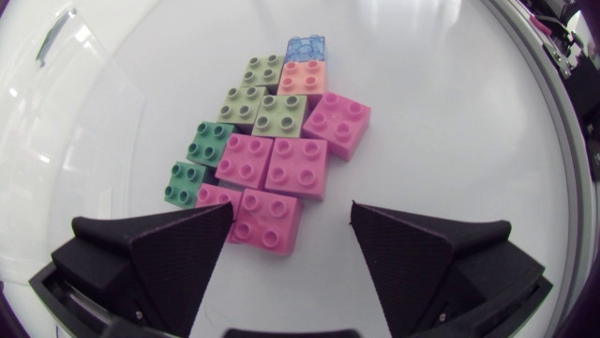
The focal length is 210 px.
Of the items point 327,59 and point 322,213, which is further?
point 327,59

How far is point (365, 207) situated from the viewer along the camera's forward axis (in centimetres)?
9.4

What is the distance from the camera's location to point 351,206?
0.118 m

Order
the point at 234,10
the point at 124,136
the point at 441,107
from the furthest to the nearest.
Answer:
the point at 234,10
the point at 124,136
the point at 441,107

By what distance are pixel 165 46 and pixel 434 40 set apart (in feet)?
1.233

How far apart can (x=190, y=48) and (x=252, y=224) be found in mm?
252

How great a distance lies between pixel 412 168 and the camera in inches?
4.59

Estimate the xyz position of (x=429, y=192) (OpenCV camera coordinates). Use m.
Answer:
(0.084, 0.024, 0.108)

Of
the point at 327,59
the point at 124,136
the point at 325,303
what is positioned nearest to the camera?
the point at 325,303

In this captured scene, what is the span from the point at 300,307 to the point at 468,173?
135 mm

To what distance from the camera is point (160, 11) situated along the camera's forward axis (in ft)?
1.373

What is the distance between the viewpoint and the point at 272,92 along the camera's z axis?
15.2 centimetres

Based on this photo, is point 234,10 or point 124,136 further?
point 234,10

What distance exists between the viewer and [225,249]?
12.6cm

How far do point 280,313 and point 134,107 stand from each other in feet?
0.943

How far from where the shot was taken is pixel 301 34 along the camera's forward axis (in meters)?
0.191

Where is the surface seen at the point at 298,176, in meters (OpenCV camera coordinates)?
(0.004, 0.012, 0.110)

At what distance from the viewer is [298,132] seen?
123 millimetres

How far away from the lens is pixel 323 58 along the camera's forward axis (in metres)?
0.146

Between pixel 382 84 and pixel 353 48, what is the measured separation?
48 mm

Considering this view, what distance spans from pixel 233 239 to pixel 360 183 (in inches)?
3.17

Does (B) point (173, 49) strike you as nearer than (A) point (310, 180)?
No

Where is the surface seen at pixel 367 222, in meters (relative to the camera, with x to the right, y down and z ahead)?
(0.034, 0.031, 0.088)
